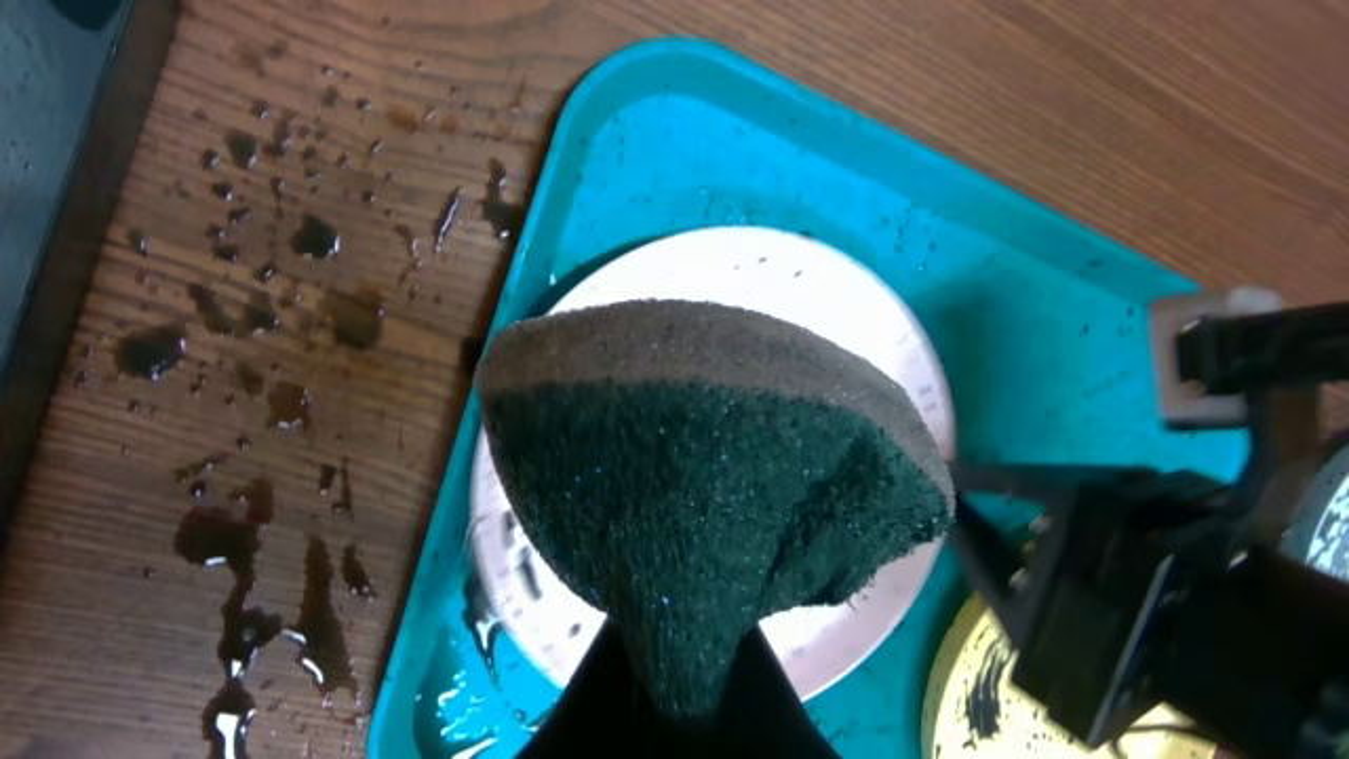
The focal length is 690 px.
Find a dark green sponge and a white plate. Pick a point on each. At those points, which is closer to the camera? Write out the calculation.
Dark green sponge: at (719, 460), depth ≈ 6.9 cm
White plate: at (770, 273), depth ≈ 25.9 cm
Depths: 6.9 < 25.9
Closer to the camera: dark green sponge
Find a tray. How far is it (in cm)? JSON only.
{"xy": [700, 144], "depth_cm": 25.3}
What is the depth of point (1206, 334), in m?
0.18
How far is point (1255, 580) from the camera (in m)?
0.18
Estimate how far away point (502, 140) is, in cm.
23.6
